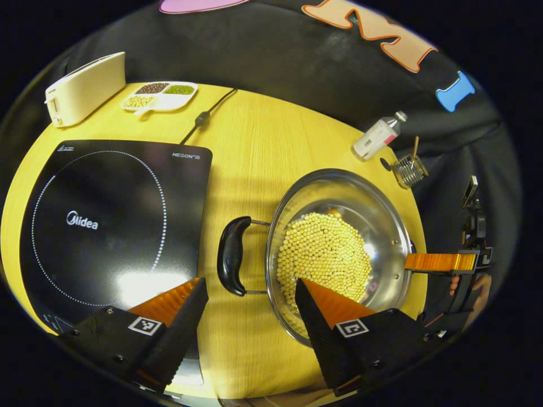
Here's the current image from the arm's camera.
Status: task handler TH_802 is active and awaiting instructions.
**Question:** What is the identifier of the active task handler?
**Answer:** The identifier of the active task handler is TH_802.

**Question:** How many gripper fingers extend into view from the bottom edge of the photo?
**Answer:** There are two gripper fingers.

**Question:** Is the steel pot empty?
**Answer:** No, it is not.

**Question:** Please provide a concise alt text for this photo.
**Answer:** Robot gripper above a cooktop and a pot of pale yellow beans

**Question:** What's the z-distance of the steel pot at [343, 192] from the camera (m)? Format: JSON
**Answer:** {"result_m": 0.278}

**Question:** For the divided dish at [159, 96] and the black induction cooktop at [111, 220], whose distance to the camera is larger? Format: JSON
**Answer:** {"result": "divided dish"}

